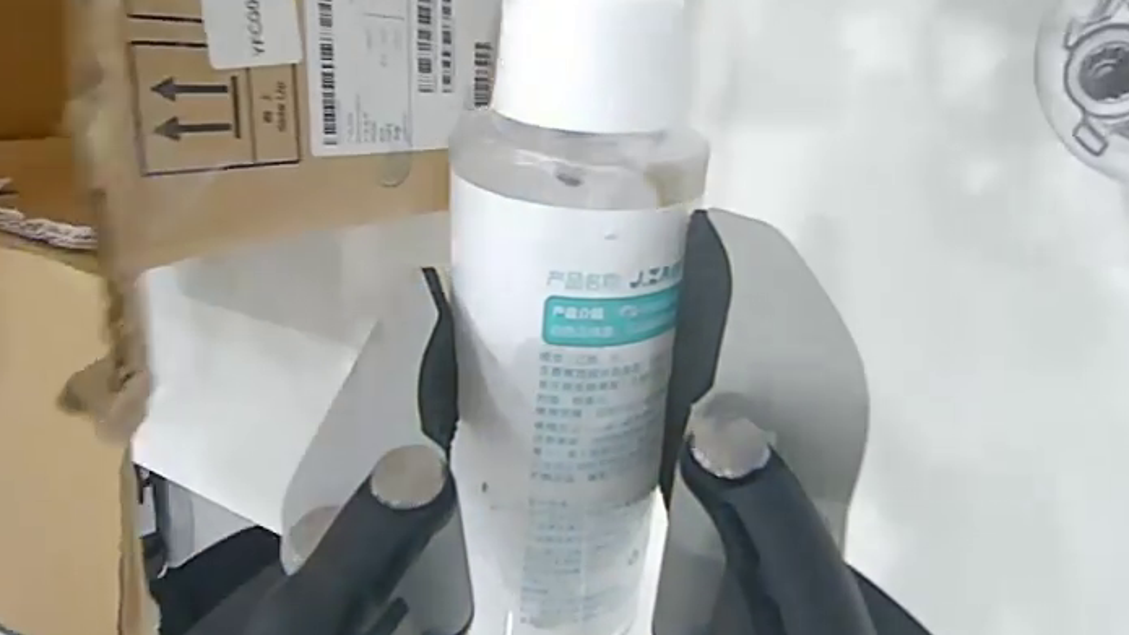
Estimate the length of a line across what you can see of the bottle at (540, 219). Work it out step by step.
Actual span ≈ 3.2 cm
Edge pixels: (450, 206), (683, 241)
Apparent span = √((683 - 450)² + (241 - 206)²) = 236 px
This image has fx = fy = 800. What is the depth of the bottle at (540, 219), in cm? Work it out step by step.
Depth = focal length · actual span / apparent span = 800 · 3.2 / 236 = 10.8 cm
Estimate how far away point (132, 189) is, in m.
0.193
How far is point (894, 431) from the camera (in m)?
0.266
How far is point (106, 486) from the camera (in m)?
0.204
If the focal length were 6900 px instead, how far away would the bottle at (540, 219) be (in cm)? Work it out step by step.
Depth = focal length · actual span / apparent span = 6900 · 3.2 / 236 = 93.6 cm
